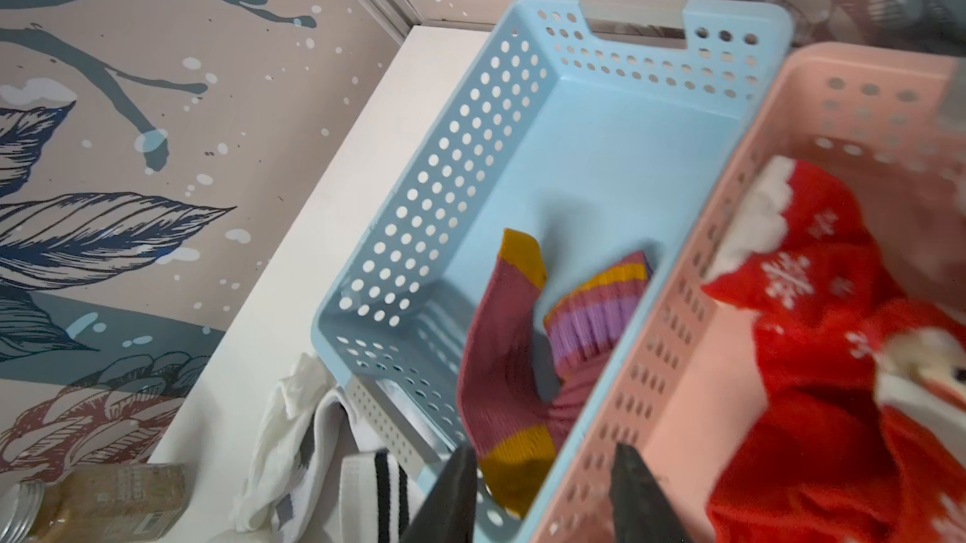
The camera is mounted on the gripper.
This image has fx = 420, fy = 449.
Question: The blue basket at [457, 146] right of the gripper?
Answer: No

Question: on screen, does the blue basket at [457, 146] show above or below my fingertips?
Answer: Above

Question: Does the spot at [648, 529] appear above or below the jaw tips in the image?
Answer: Below

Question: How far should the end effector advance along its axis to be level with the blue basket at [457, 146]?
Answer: ~0.268 m

